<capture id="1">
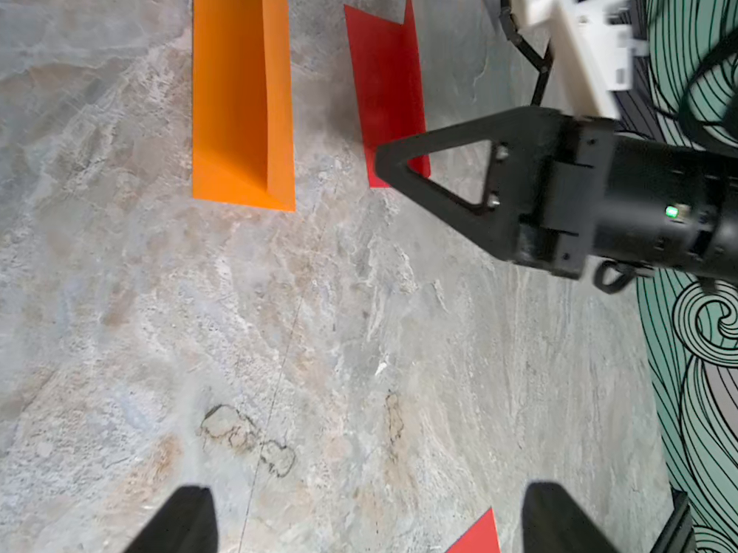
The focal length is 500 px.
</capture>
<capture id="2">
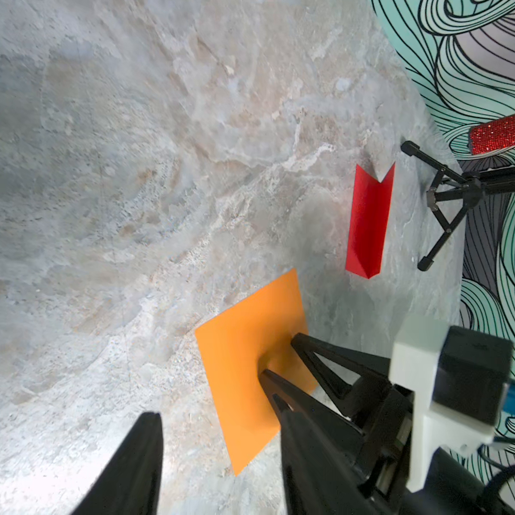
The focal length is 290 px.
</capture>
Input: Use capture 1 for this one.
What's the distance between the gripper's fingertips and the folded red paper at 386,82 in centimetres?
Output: 30.3 cm
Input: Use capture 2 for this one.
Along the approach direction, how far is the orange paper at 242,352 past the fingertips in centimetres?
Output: 11.1 cm
